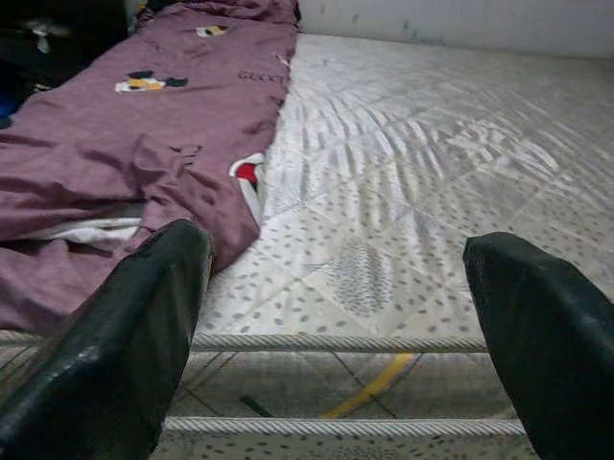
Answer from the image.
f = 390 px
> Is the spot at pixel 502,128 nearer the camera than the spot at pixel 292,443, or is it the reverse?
spot at pixel 292,443
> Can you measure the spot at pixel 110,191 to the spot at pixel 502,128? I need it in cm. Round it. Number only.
72
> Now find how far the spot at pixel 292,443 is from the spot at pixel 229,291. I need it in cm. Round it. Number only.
14
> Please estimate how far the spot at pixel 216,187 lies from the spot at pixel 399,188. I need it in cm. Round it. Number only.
25
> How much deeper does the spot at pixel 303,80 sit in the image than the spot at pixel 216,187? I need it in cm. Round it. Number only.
48
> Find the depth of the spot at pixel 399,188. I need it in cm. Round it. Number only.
54
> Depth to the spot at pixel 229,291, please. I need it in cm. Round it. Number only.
36
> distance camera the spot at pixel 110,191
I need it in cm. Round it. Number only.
36
